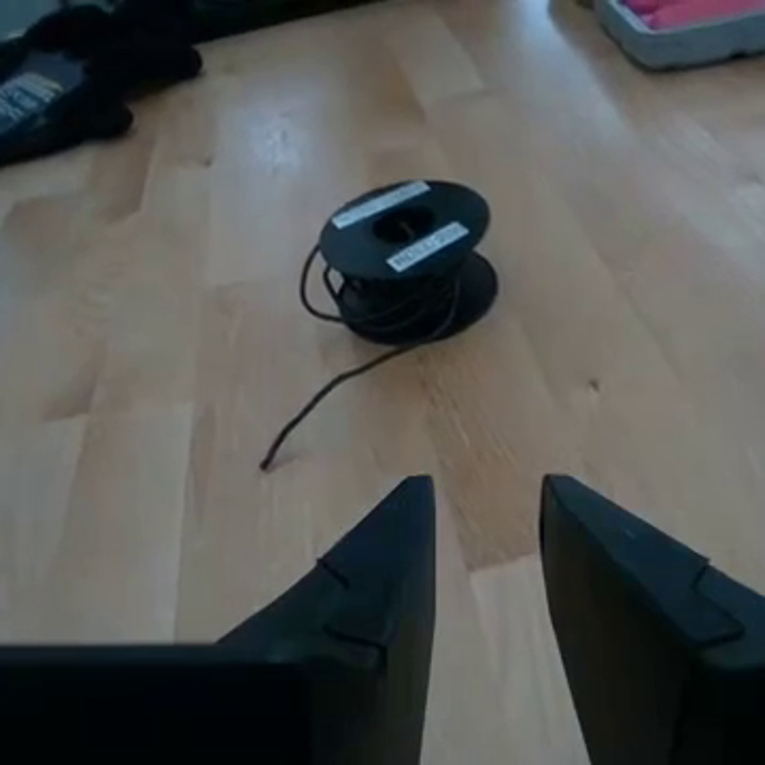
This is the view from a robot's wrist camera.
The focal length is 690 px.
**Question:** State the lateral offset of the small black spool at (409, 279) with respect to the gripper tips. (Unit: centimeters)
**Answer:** Left 1.6 centimeters.

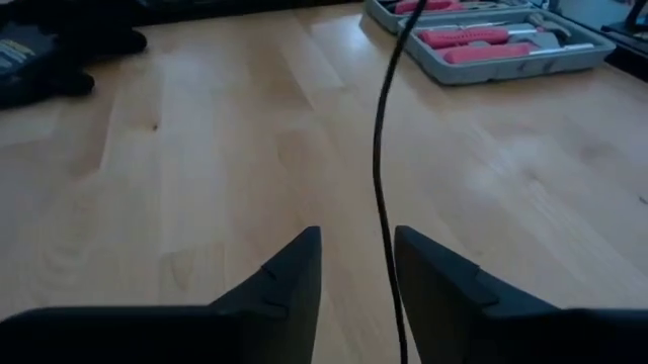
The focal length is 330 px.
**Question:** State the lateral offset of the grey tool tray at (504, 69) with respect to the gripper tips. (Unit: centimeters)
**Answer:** Right 16.4 centimeters.

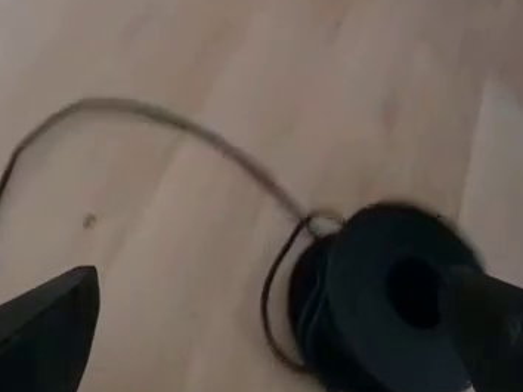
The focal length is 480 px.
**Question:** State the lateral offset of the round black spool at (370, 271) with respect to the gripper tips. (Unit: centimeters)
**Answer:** Right 3.9 centimeters.

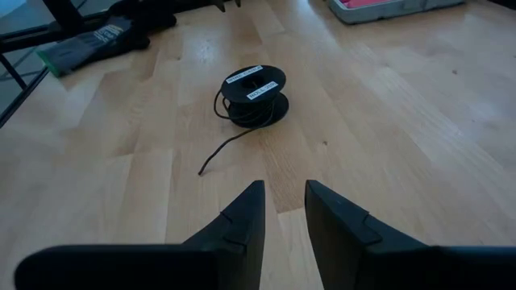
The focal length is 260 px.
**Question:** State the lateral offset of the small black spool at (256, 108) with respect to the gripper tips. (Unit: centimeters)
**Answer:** Left 1.5 centimeters.

